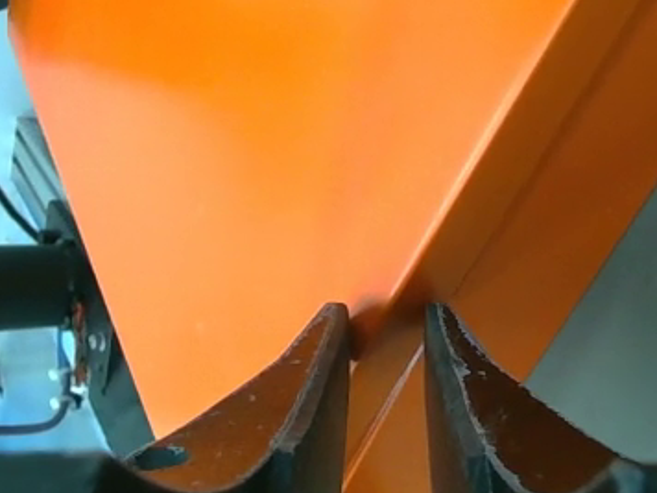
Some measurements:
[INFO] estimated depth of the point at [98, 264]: 279 millimeters
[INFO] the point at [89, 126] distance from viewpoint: 295 millimeters
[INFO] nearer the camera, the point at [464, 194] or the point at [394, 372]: The point at [464, 194]
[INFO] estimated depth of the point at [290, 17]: 182 millimeters
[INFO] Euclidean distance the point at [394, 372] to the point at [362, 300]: 19 millimeters
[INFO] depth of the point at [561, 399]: 193 millimeters
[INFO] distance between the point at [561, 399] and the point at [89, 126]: 207 millimeters
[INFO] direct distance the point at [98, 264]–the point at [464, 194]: 182 millimeters
